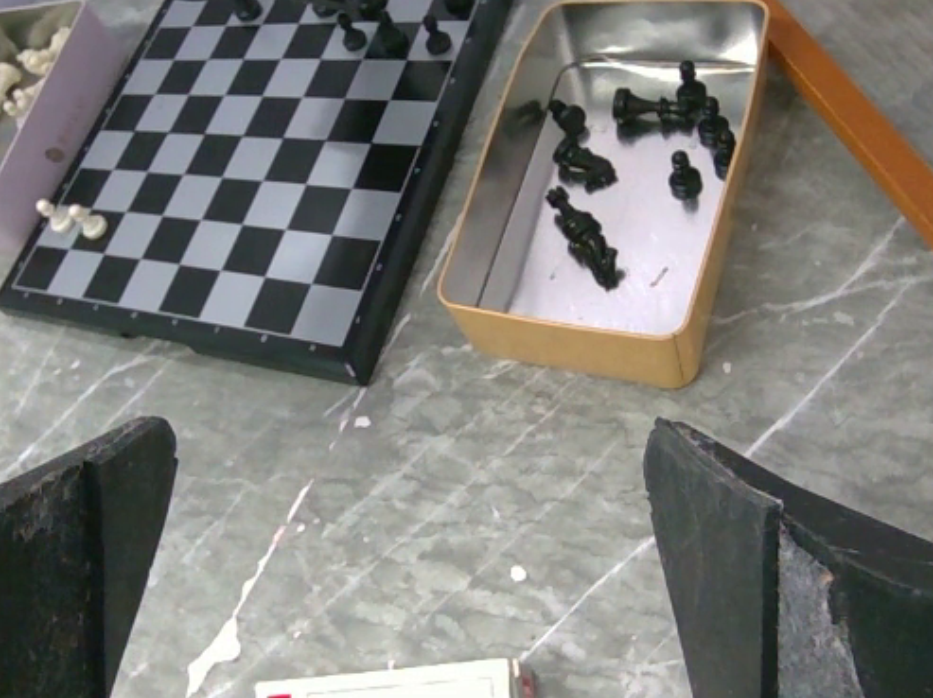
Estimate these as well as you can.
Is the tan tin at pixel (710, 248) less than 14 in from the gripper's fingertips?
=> Yes
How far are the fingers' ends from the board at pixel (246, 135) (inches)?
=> I estimate 16.4 in.
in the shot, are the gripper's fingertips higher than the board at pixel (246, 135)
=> No.
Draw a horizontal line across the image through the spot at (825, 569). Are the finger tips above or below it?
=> The finger tips appear above the spot at (825, 569) in the image.
